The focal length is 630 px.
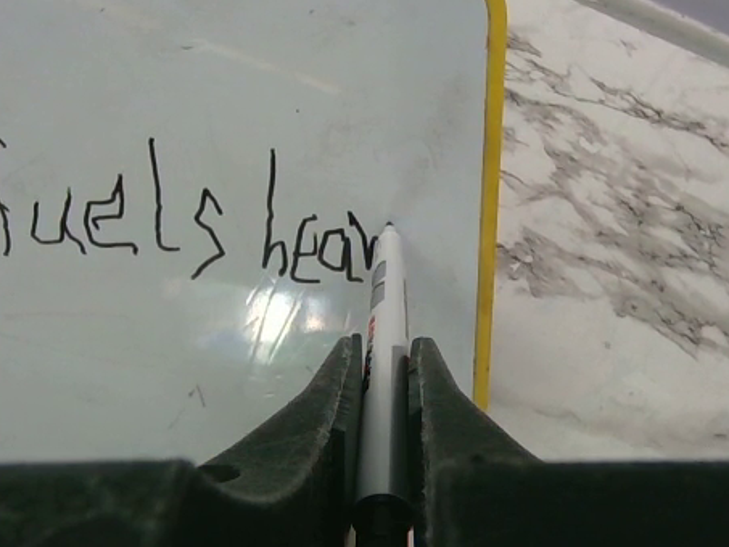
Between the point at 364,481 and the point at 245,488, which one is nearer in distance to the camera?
the point at 245,488

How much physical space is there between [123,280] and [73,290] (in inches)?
0.75

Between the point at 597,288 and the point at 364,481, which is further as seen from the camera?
the point at 597,288

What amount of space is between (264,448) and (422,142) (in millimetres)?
144

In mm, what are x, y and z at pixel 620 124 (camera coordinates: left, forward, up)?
(-168, 400, 98)

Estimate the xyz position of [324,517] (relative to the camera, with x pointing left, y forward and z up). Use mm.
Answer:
(5, 75, -29)

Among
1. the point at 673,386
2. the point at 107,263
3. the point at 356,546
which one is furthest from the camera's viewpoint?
the point at 673,386

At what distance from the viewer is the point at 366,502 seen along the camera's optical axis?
9.6cm

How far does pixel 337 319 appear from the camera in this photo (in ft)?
0.762

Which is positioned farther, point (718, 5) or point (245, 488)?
point (718, 5)

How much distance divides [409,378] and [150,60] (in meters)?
0.144

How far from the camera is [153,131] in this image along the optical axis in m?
0.212

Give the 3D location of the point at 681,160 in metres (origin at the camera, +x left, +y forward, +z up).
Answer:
(-0.200, 0.382, 0.072)

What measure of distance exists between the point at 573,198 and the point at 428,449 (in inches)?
12.49

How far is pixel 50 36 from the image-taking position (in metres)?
0.204

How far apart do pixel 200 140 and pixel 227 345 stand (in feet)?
0.246

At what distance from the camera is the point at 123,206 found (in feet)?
0.730

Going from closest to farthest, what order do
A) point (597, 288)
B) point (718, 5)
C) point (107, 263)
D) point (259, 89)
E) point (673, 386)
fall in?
point (259, 89), point (107, 263), point (673, 386), point (597, 288), point (718, 5)

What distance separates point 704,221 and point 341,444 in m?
0.339

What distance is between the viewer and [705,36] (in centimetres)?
44.8

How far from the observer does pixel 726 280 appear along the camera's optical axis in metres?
0.335

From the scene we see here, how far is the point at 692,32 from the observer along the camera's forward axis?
0.451 metres

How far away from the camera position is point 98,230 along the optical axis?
226 mm
